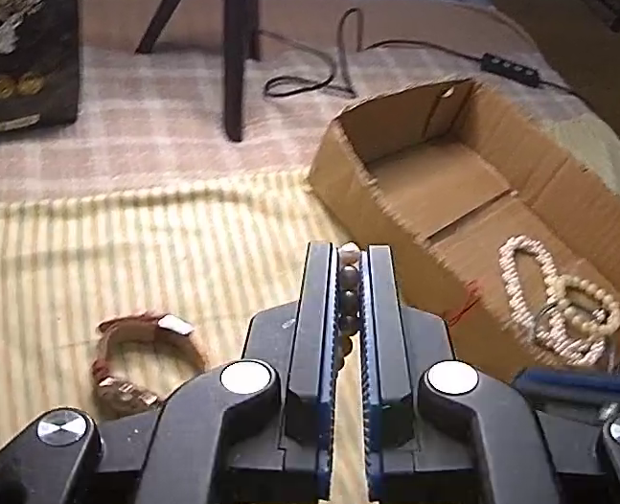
Relative to the camera, the surface at (496, 153) sits at a depth of 47.5 cm.
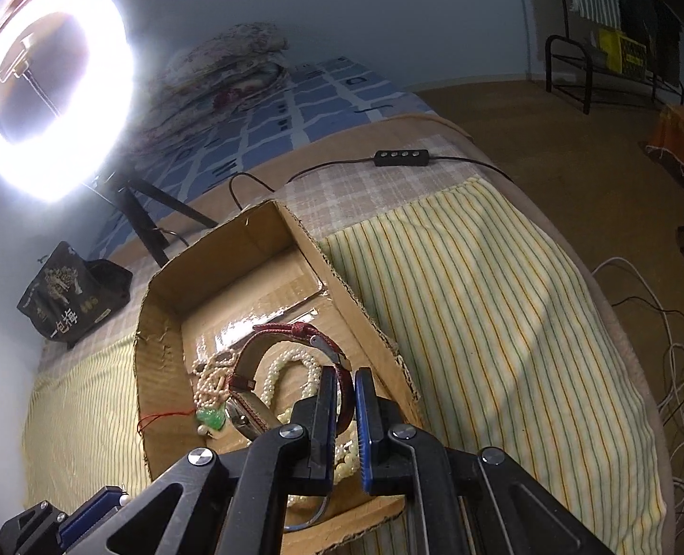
Relative to the camera, the surface at (555, 476) sits at a depth of 11.7 cm.
